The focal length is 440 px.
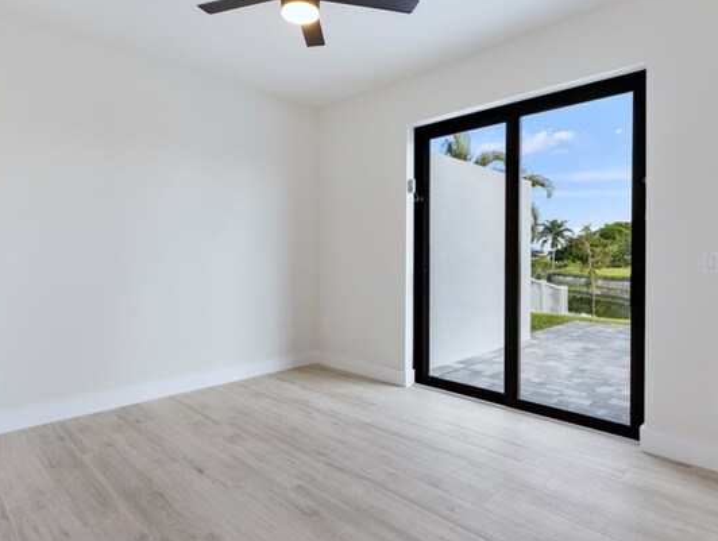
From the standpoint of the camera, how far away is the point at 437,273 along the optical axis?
418 cm

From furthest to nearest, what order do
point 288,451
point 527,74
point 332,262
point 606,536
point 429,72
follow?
point 332,262 > point 429,72 > point 527,74 > point 288,451 > point 606,536

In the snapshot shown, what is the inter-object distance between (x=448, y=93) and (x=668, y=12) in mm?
1464

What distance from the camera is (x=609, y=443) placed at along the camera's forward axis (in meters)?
2.88

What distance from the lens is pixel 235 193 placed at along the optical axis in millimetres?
4033

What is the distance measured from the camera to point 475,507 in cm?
215

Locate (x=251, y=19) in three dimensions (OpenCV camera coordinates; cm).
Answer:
(-73, -170, 285)

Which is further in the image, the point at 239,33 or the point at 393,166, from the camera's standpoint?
the point at 393,166

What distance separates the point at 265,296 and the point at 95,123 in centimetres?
209

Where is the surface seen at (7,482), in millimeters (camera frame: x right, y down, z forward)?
(-1846, 1109, 2220)

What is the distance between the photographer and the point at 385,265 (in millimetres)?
4167

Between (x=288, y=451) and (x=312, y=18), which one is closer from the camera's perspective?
(x=312, y=18)

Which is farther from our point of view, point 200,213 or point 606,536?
point 200,213

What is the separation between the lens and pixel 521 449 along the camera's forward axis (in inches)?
109

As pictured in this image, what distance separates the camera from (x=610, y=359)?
3.20 meters

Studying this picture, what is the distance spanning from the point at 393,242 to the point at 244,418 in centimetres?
199

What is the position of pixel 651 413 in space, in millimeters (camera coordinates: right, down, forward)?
(1729, 846, 2764)

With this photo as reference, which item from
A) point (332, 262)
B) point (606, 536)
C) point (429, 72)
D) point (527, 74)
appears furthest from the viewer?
point (332, 262)

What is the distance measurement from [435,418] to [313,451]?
3.29ft

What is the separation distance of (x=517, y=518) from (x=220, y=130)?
361 cm

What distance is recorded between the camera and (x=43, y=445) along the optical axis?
2629mm

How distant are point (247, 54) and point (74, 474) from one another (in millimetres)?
3101

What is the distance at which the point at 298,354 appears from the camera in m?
4.66
